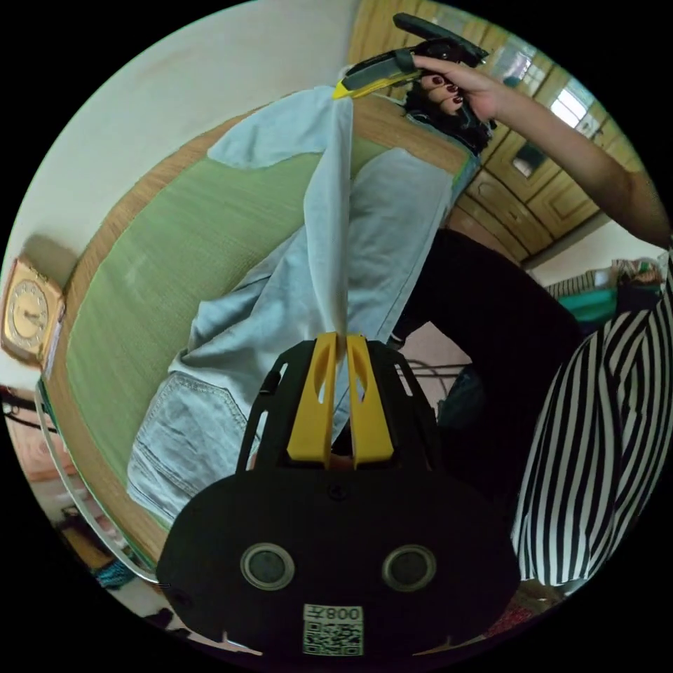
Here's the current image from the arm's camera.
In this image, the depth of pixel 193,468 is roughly 31.5 centimetres.
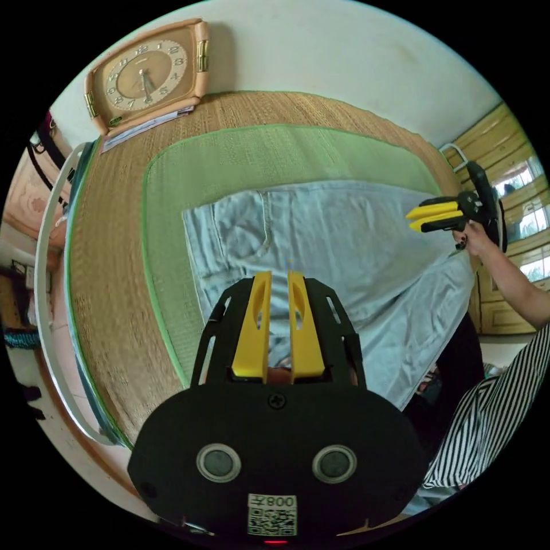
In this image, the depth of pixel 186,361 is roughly 25.5 centimetres.
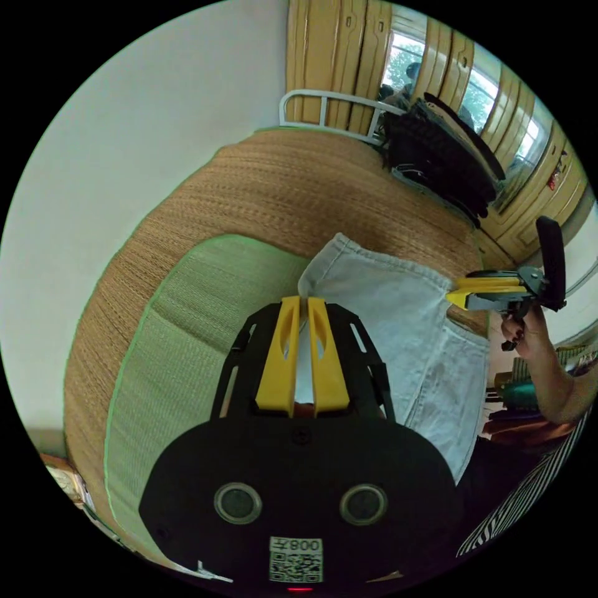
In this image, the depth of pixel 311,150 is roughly 57.7 centimetres.
